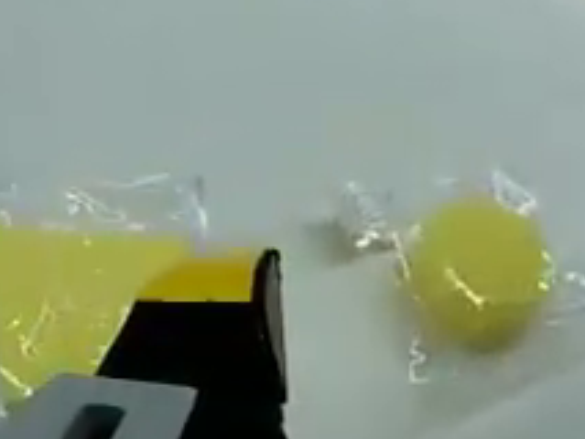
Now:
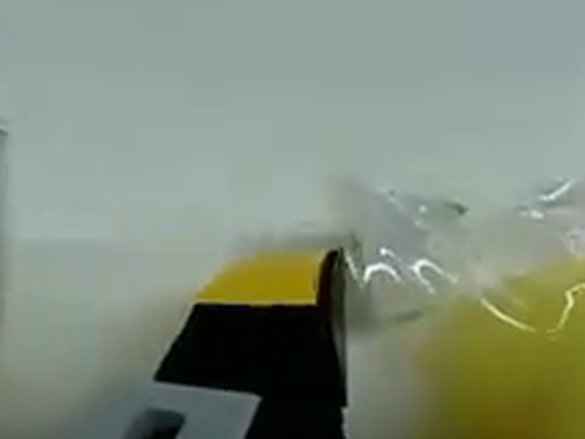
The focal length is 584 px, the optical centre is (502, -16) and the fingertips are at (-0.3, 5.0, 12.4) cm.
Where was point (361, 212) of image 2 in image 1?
[343, 206]
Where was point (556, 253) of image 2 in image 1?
[474, 195]
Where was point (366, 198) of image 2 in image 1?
[345, 197]
